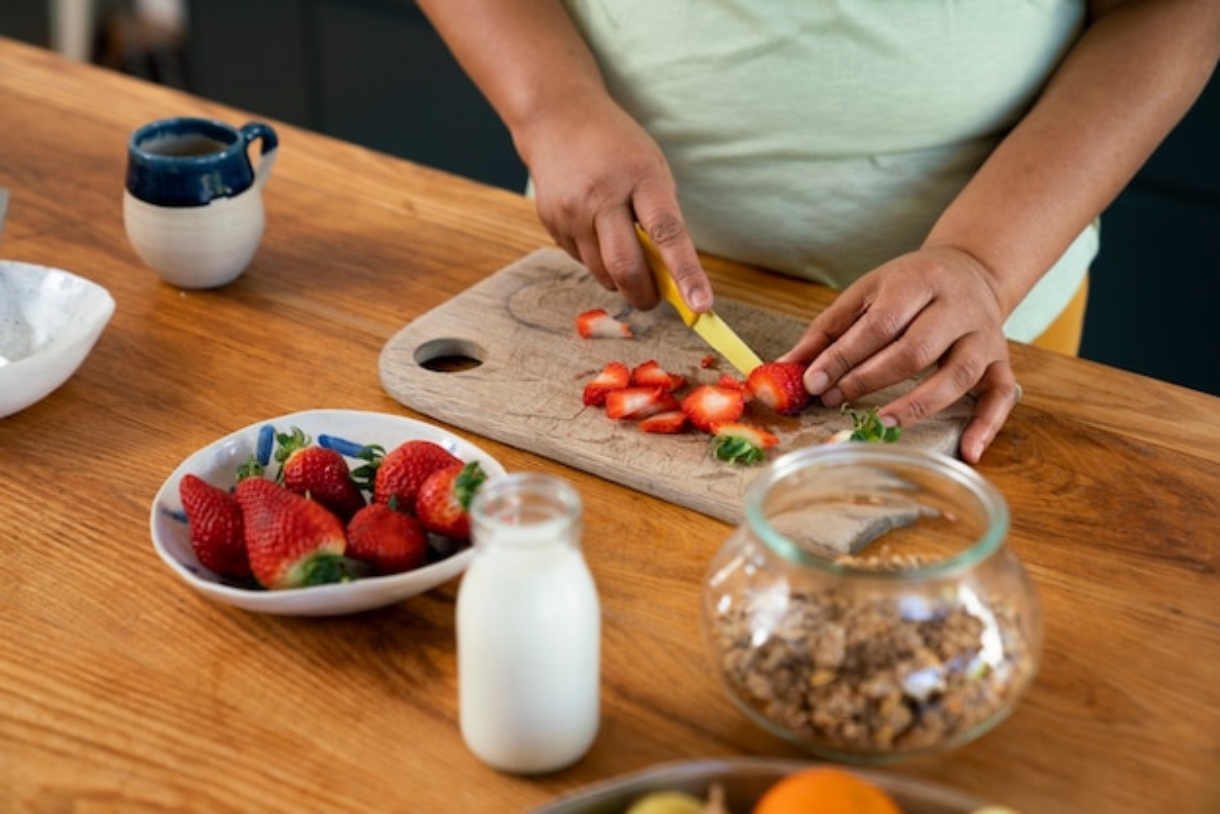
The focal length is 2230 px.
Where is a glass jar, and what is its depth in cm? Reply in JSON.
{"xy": [872, 602], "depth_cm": 95.9}
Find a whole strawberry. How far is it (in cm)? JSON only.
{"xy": [289, 536], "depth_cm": 105.2}
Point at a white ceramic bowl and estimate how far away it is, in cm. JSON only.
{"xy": [312, 596], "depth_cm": 104.6}
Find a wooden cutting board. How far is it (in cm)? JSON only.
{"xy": [568, 361], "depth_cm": 131.0}
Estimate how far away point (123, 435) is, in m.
1.242
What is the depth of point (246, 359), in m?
1.320
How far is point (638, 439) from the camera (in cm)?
122.3
